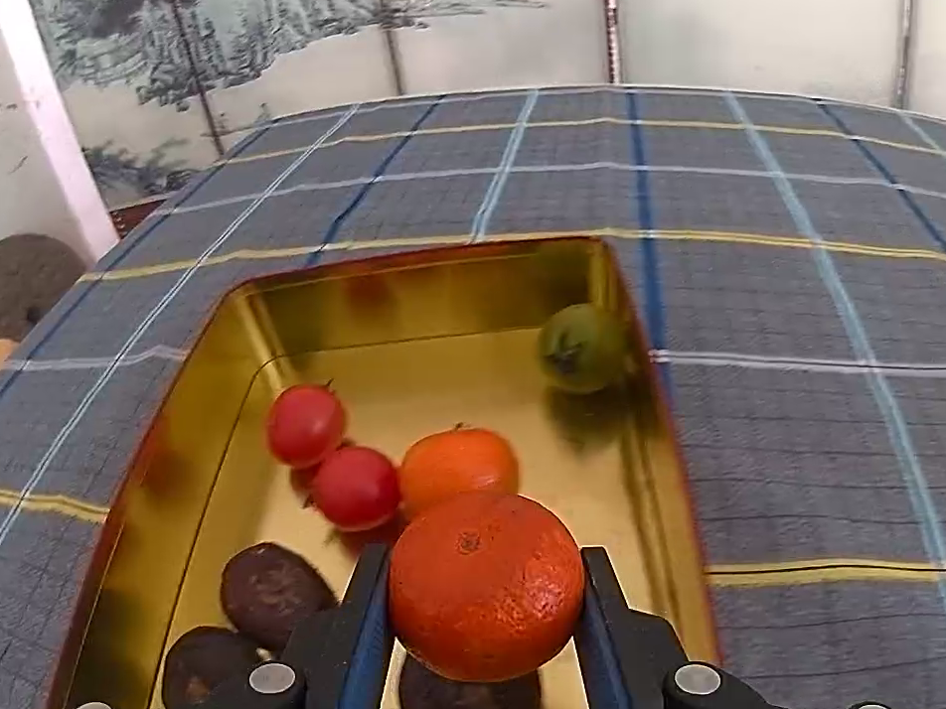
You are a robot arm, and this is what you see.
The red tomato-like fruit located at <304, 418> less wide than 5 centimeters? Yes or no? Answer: Yes
